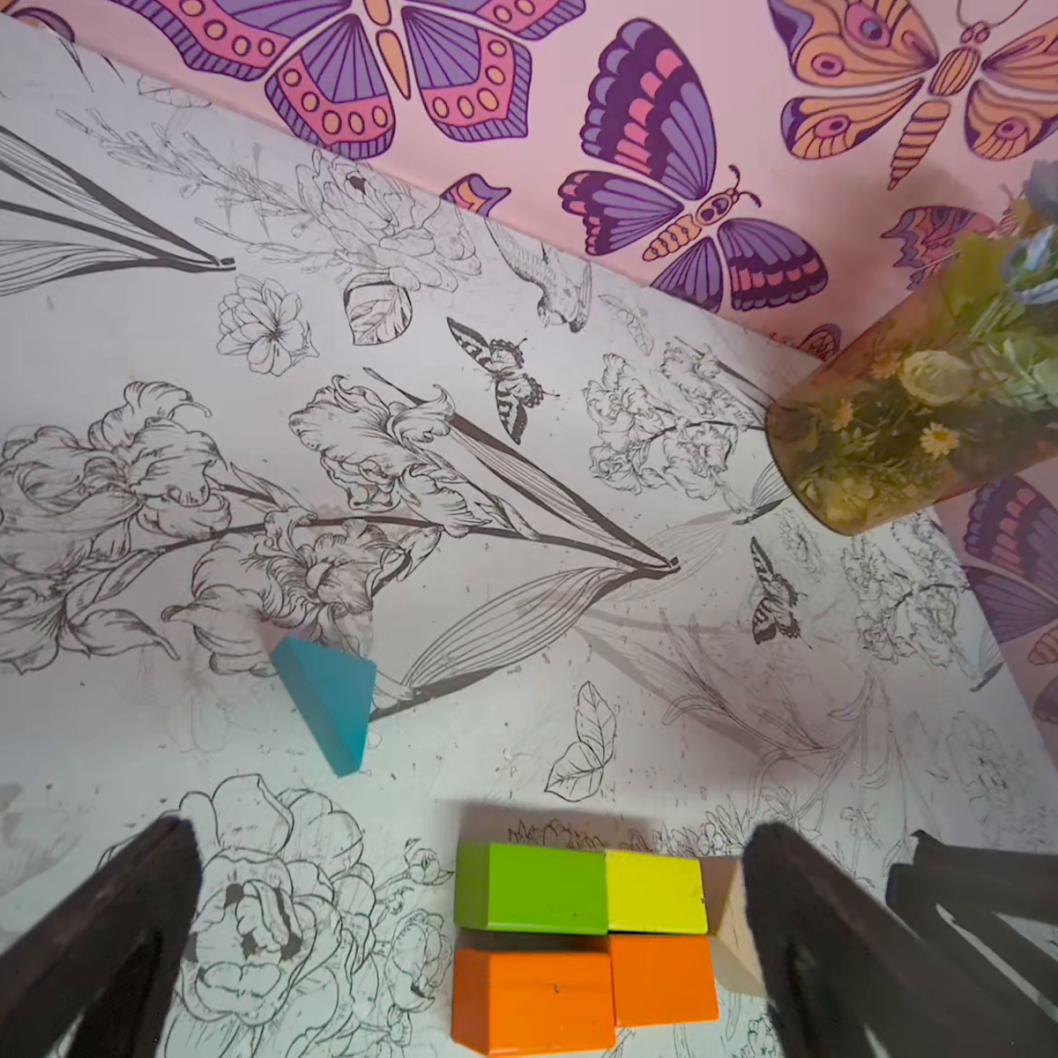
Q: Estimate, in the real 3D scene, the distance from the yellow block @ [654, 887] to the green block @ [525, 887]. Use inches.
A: Approx. 2.8 in
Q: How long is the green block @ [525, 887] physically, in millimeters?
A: Approx. 67 mm
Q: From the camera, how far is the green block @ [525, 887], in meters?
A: Approx. 0.247 m
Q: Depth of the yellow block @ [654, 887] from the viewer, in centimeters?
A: Approx. 27.6 cm
